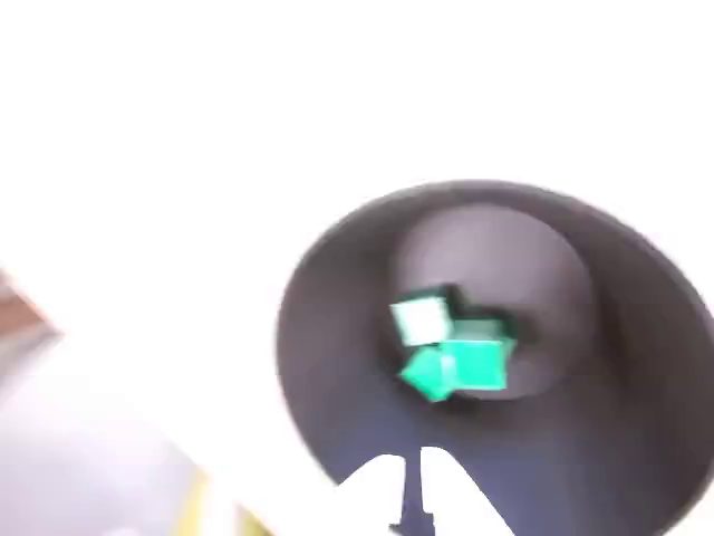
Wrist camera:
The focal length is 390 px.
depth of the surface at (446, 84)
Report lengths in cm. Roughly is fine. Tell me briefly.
The surface at (446, 84) sits 17 centimetres from the camera.
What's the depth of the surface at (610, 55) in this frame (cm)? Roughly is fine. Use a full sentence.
From the lens, the surface at (610, 55) is about 15 centimetres away.
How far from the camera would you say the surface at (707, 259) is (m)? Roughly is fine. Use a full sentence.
Along the camera's viewing axis, the surface at (707, 259) is 0.16 metres out.
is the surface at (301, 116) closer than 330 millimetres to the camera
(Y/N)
Y
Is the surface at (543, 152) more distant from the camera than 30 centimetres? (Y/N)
N
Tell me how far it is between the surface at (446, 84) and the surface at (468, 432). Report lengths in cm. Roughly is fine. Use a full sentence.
In the real scene, the surface at (446, 84) and the surface at (468, 432) are separated by 16 centimetres, point to point.
